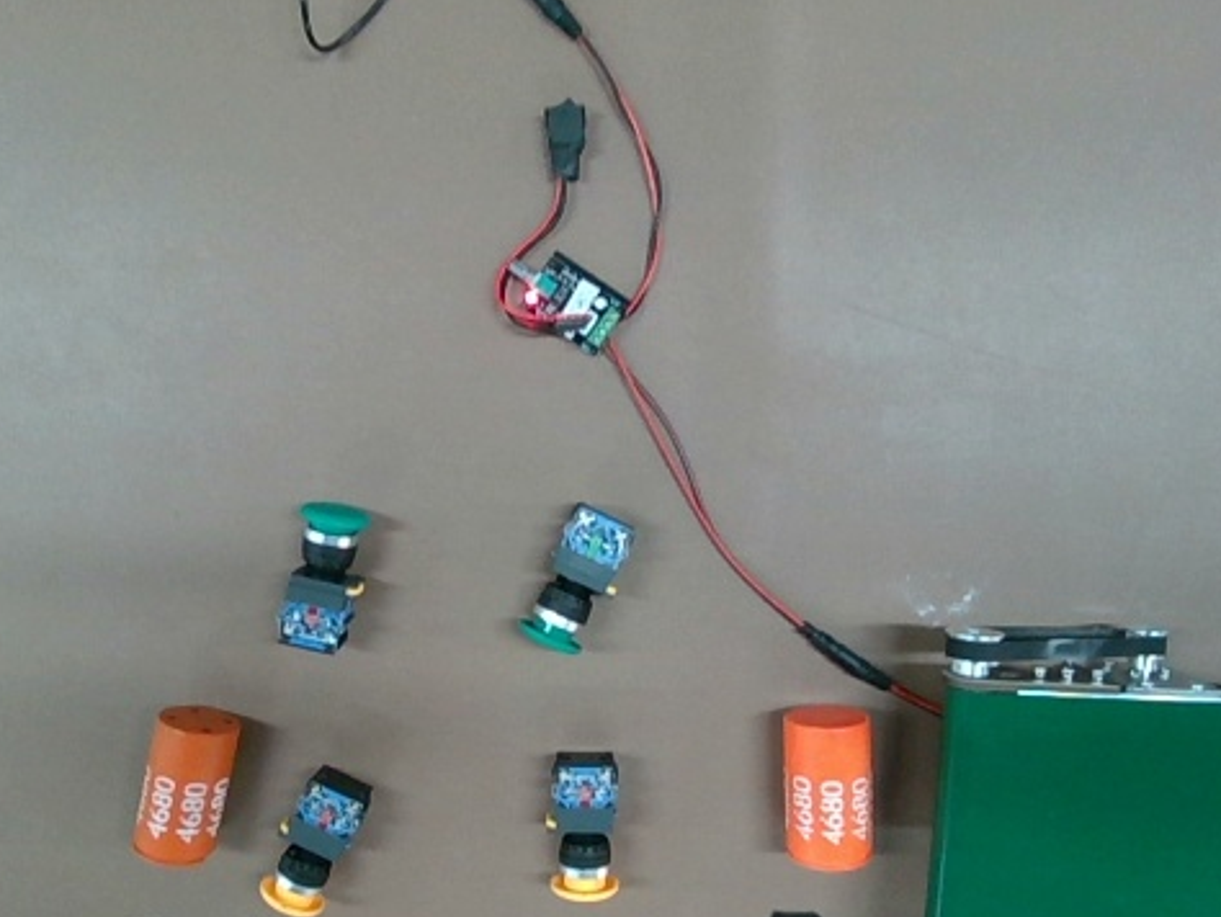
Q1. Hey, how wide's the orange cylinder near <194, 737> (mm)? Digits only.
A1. 44

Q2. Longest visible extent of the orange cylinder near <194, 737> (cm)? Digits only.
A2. 8.8

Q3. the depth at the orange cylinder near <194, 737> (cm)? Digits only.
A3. 54.4

